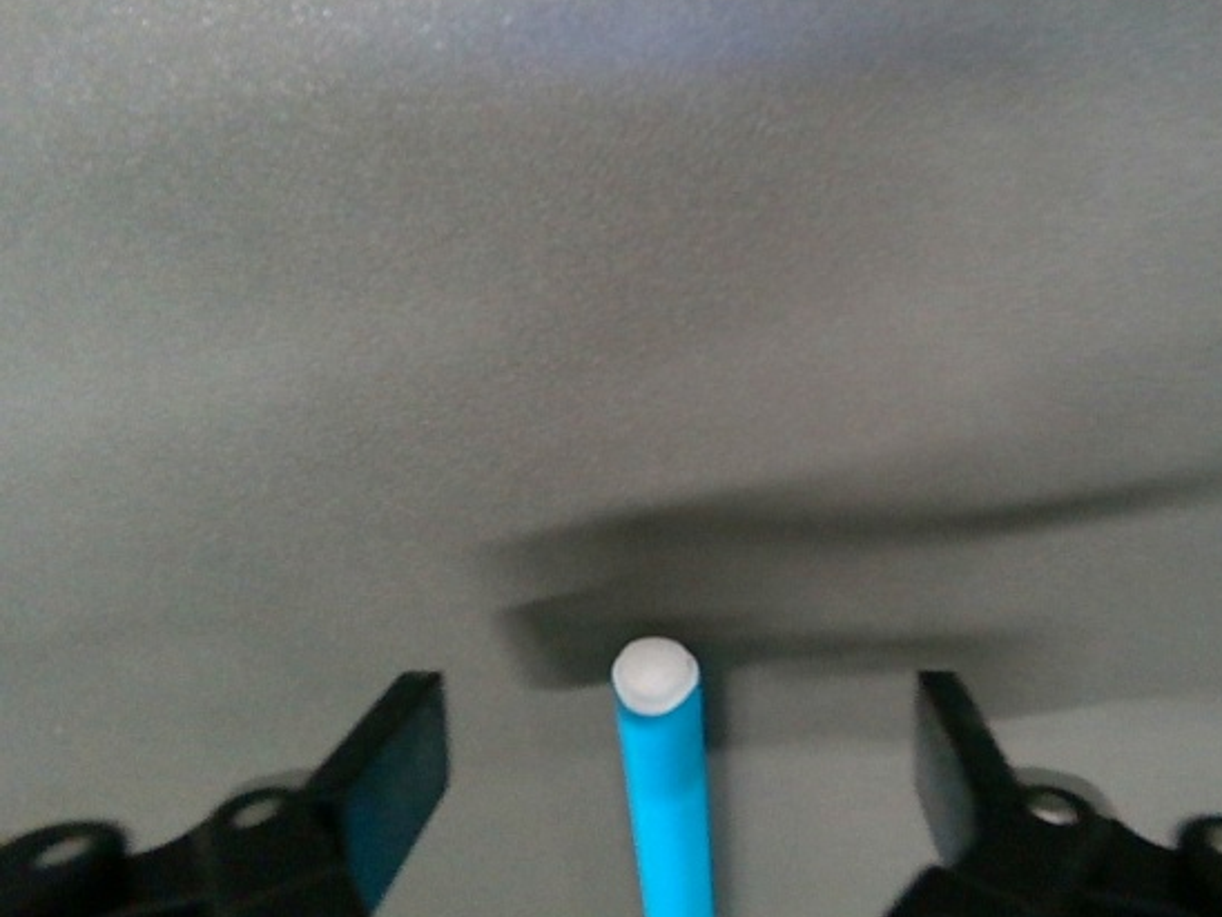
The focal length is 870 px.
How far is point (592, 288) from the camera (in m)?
0.114
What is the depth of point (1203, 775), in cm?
15.1
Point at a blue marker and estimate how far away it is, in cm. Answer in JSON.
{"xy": [656, 672], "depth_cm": 13.8}
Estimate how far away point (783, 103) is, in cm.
10.0
